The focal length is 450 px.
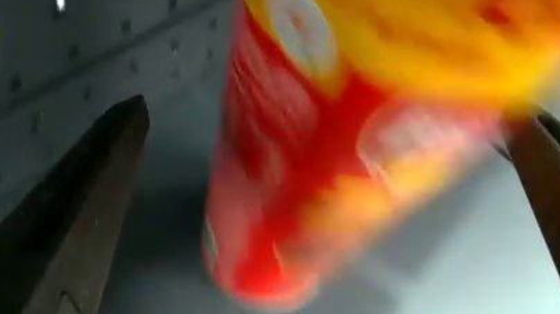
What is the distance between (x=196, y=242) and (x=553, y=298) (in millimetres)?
178

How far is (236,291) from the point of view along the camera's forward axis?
0.192 metres

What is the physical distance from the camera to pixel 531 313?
0.224m

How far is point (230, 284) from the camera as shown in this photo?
18.6 cm

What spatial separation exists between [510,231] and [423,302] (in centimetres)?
6.7

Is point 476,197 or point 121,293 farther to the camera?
point 476,197

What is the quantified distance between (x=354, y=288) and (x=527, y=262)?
9.6 cm

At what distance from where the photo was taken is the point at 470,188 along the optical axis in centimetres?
24.9

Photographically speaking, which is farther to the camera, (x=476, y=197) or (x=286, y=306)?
(x=476, y=197)

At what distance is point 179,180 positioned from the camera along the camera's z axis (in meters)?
0.218

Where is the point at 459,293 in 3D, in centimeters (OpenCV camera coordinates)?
(8.4, 6.5, 22.0)

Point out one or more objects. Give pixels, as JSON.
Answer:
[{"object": "can", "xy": [316, 159]}]

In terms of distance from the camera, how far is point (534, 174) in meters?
0.109

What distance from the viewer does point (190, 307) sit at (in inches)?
7.64

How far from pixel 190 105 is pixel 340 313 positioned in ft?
0.399

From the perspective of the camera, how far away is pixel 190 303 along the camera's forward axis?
0.195 meters

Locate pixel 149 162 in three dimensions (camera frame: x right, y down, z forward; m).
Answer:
(-0.062, 0.003, 0.220)
